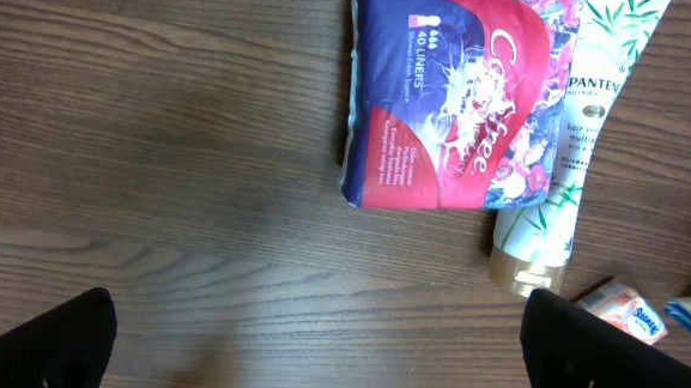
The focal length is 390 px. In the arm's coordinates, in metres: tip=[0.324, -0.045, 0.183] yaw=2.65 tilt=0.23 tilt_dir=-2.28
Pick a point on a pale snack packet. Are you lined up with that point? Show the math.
Pale snack packet: at (614, 303)
Going straight down, the gripper lands at: (296, 158)
Error right in the image: about 0.248 m
Error up in the image: about -0.110 m
Image right, in the arm's axes = (cos(yaw), sin(yaw)) = (cos(2.65), sin(2.65)) = (-0.882, 0.472)
Image up, in the arm's axes = (-sin(yaw), cos(yaw)) = (-0.472, -0.882)
Move = error right * image right + error up * image up = 0.248 * (-0.882, 0.472) + (-0.110) * (-0.472, -0.882) = (-0.167, 0.214) m
Goal = tip + move = (0.324, -0.045) + (-0.167, 0.214) = (0.157, 0.169) m
Length of the move = sqrt((-0.167)^2 + 0.214^2) = 0.271 m
Lined up (within 0.02 m)? 0.271 >= 0.02, so no
